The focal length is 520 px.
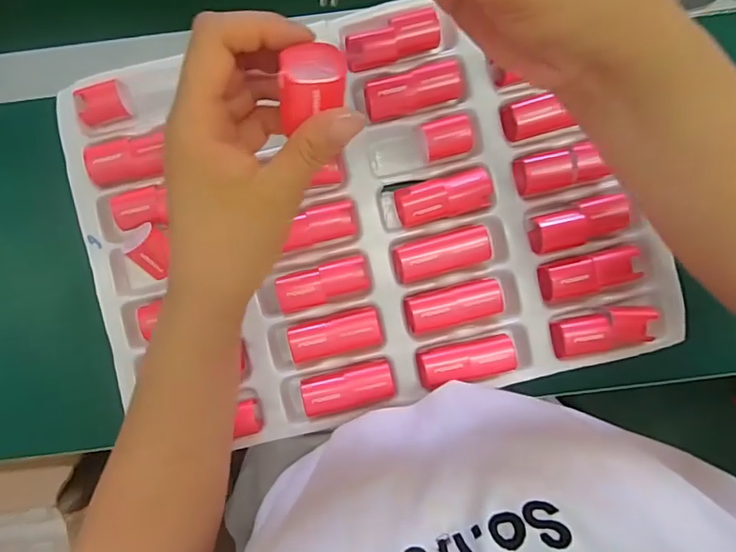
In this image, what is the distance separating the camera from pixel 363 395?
0.398m

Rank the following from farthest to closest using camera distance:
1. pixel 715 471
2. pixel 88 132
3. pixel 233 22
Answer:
1. pixel 88 132
2. pixel 715 471
3. pixel 233 22

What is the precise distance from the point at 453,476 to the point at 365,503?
46mm

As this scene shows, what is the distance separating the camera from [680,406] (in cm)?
52.4

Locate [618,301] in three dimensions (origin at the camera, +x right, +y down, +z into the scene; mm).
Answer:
(200, 20, 436)

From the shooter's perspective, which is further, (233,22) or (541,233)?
(541,233)

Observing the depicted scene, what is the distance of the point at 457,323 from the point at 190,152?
0.262 meters

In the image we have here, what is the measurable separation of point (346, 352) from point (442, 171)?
0.526 ft

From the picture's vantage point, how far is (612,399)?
567 mm

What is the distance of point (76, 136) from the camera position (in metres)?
0.396

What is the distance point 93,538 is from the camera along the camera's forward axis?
0.948 feet

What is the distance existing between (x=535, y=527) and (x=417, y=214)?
0.237 meters

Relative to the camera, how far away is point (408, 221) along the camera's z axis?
16.01 inches

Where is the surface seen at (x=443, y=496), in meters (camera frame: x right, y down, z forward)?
(0.035, 0.105, 0.249)

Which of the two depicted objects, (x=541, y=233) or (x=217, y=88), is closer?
(x=217, y=88)

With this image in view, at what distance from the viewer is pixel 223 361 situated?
259mm

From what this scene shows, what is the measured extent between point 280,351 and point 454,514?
222mm

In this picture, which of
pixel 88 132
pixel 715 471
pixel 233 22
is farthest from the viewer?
pixel 88 132

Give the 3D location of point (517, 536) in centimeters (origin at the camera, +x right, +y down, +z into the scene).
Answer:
(6.4, 11.3, 23.0)

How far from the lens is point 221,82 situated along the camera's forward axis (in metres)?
0.217

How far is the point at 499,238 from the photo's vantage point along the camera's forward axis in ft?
1.406

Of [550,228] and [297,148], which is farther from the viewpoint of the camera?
[550,228]

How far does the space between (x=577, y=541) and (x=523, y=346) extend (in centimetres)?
21.7
